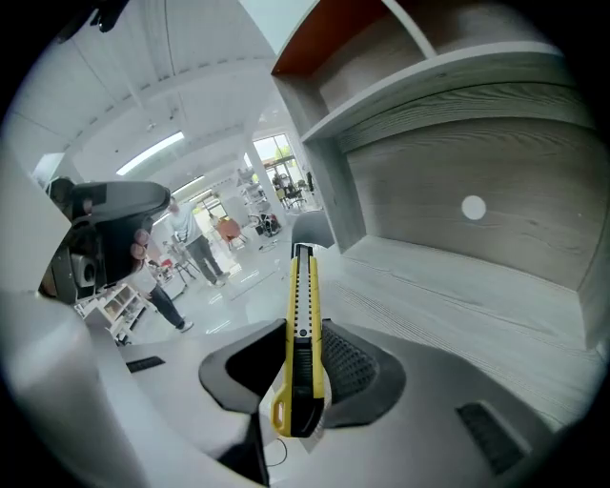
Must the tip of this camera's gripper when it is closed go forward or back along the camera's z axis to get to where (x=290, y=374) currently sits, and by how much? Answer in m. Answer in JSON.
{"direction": "back", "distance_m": 0.023}

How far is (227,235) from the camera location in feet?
12.431

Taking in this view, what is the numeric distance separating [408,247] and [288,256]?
2.021 m

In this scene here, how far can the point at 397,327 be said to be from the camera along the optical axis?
0.190m

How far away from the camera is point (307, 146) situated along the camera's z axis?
0.306 m

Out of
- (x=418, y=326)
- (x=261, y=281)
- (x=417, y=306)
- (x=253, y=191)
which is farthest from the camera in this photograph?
(x=253, y=191)

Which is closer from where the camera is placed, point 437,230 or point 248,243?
point 437,230

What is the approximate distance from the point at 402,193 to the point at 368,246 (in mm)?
177

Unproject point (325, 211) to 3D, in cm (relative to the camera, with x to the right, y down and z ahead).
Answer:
(5.1, -9.7, 37.5)

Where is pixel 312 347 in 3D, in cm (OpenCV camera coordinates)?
(0.4, 7.4, 9.4)

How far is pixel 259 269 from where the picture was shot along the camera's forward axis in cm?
227.8

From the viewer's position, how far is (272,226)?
3.568 meters

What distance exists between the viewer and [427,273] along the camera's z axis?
0.246 metres

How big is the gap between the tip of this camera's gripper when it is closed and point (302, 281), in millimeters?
28

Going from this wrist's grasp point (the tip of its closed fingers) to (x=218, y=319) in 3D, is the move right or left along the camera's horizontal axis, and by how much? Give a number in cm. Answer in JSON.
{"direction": "left", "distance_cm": 112.1}

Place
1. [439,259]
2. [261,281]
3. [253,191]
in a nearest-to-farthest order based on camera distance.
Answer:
1. [439,259]
2. [261,281]
3. [253,191]

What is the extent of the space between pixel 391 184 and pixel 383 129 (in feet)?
0.438

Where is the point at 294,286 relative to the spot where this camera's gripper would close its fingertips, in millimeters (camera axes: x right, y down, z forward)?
(-3, -20, 11)

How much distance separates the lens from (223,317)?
1.562 m

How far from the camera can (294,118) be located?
0.908 feet

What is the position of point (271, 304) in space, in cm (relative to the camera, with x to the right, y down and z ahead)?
(-38.4, 62.5, 148.4)

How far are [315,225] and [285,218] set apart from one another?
10.676 feet

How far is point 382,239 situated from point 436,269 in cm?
19.1

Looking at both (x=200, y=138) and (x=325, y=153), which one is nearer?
(x=325, y=153)

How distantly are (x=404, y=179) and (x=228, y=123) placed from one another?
373.0cm

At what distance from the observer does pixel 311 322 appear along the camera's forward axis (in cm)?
10.2

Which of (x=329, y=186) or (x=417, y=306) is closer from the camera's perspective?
(x=417, y=306)
